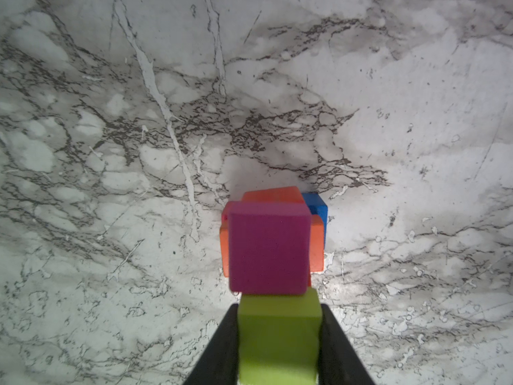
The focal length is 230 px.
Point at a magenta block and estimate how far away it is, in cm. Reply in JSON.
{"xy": [268, 249], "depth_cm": 8.3}
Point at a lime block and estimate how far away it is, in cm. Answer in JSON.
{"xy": [279, 341], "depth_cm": 7.8}
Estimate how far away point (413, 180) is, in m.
0.17
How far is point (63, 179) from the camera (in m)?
0.16
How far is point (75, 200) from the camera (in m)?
0.17
